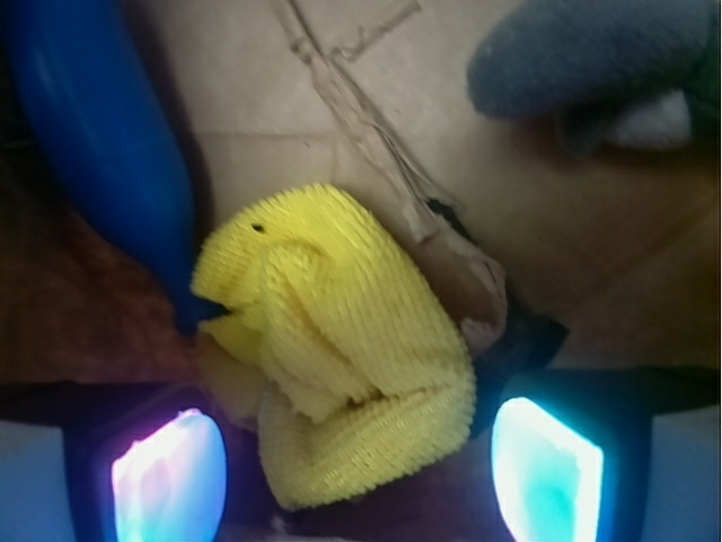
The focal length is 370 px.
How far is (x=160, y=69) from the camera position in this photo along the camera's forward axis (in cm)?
10.3

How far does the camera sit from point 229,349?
97mm

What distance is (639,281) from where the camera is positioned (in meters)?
0.097

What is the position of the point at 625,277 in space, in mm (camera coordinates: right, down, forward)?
(77, 0, 97)

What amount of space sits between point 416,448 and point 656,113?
8.1cm

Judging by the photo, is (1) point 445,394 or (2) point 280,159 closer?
(1) point 445,394

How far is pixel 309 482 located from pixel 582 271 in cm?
8.9

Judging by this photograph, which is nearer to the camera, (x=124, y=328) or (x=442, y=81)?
(x=442, y=81)

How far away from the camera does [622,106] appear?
0.067m

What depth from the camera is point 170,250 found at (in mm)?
101

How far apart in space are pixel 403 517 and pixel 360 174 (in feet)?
0.398

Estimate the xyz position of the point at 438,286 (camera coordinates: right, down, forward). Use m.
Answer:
(0.023, 0.002, 0.088)

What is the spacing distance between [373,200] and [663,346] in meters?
0.094

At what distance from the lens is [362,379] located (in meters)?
0.079

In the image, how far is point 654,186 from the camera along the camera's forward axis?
89 millimetres

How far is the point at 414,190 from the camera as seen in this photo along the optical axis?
0.313 ft

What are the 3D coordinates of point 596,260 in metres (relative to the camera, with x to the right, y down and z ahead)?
(0.069, -0.004, 0.098)

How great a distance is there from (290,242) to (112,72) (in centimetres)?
6.1

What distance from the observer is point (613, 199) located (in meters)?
0.092

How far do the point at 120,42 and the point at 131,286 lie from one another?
0.068 metres

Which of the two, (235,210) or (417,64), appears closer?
(417,64)
